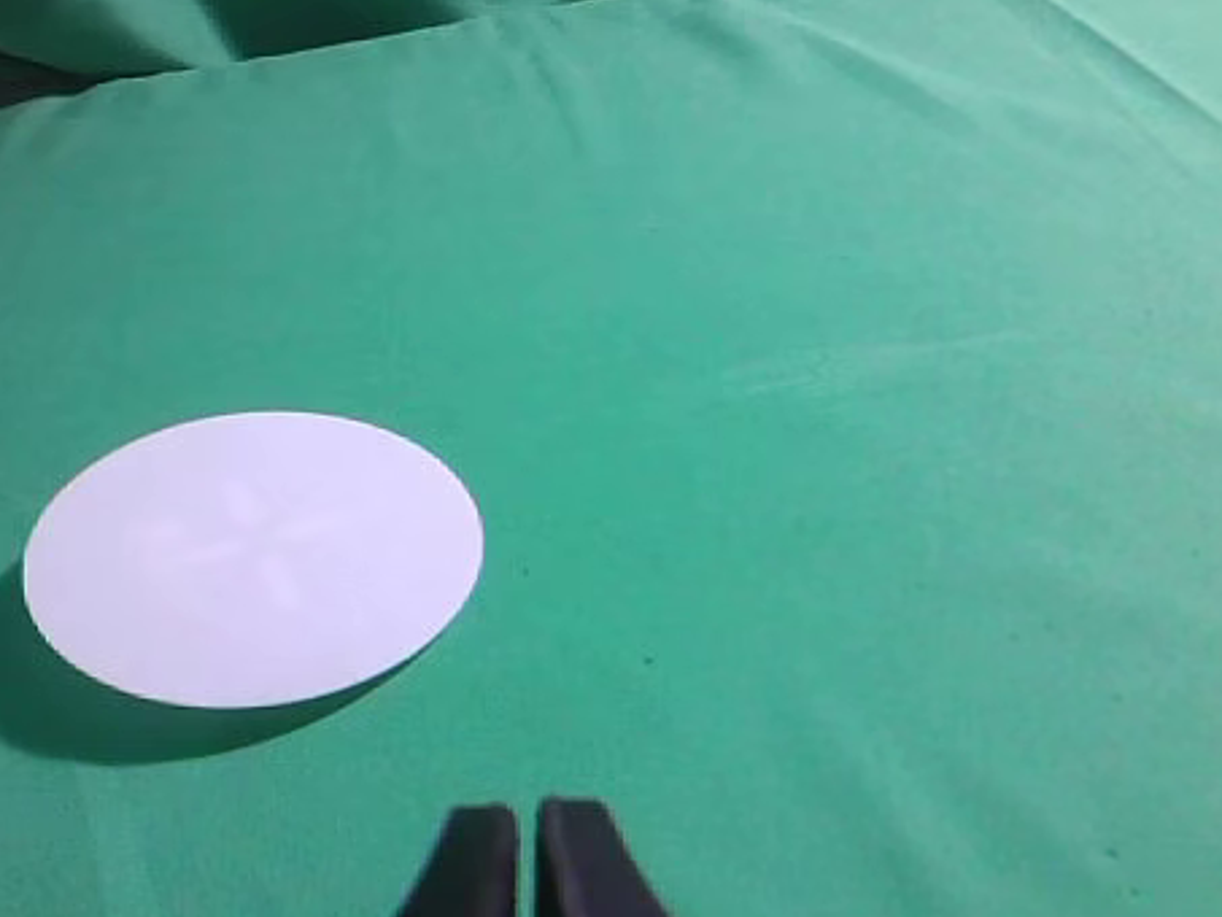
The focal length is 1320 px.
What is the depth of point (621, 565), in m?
0.337
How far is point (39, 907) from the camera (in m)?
0.275
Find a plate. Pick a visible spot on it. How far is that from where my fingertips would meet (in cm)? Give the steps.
Where the fingertips would meet: at (532, 905), depth ≈ 12.0 cm
Plate: at (252, 556), depth ≈ 34.4 cm
Ahead = object depth - fingertip depth = 34.4 - 12.0 = 22.4 cm
Right of the fingertips ≈ -6.9 cm
Down from the fingertips ≈ -3.2 cm
Total distance = √(ahead² + right² + down²) = √(22.4² + (-6.9)² + (-3.2)²) = 23.7 cm
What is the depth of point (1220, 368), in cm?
37.0
